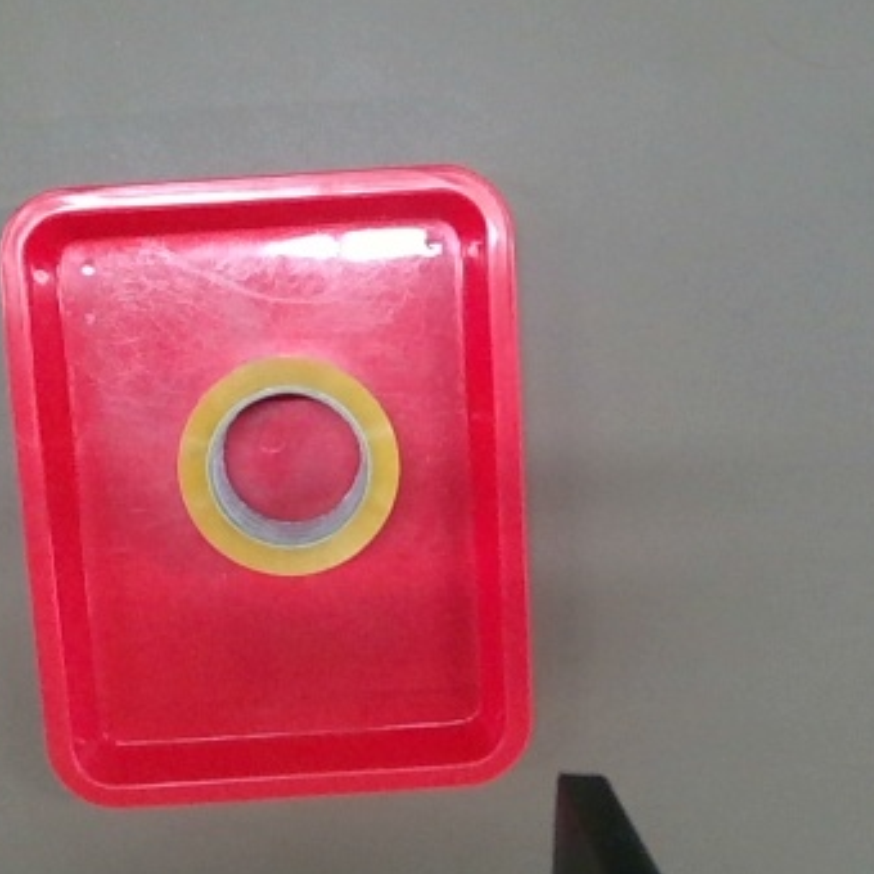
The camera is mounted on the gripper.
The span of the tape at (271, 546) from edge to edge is 112 millimeters.
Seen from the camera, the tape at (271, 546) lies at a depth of 510 millimeters.
